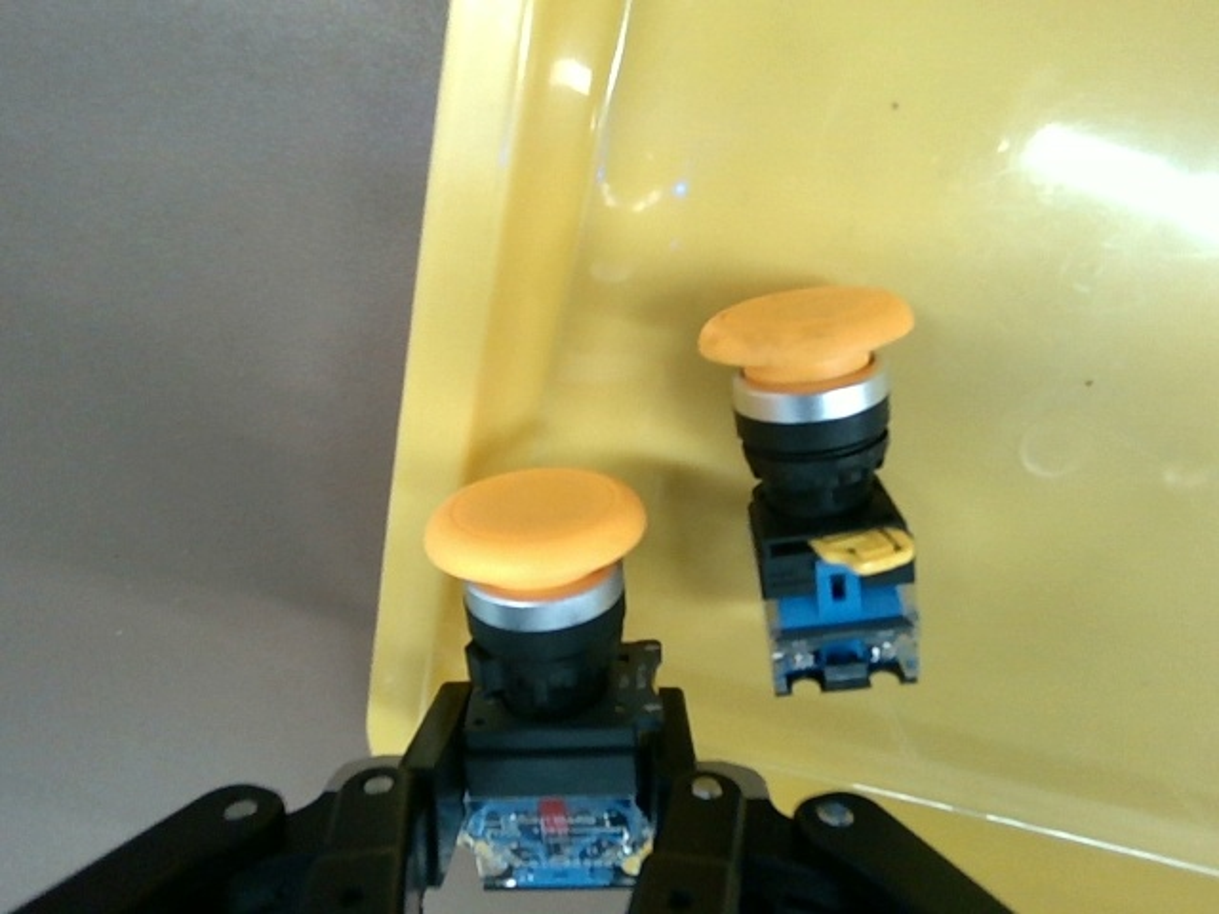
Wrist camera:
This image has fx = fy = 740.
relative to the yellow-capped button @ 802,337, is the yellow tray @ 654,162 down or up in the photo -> up
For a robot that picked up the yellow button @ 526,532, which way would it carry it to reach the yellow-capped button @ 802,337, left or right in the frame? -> right
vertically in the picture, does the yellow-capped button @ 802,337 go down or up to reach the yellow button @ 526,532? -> down
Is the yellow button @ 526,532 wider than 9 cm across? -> no
